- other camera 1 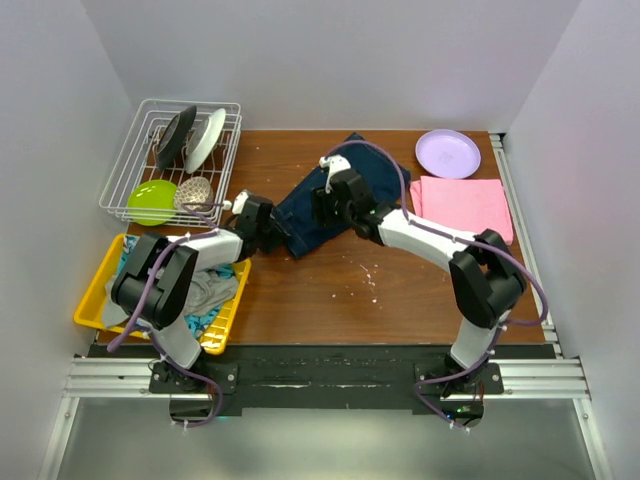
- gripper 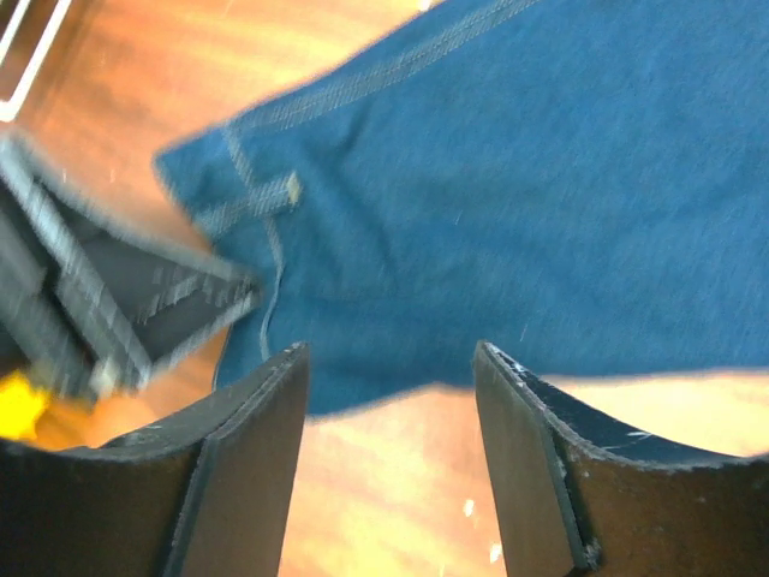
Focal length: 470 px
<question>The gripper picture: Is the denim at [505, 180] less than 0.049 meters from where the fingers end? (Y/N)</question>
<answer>N</answer>
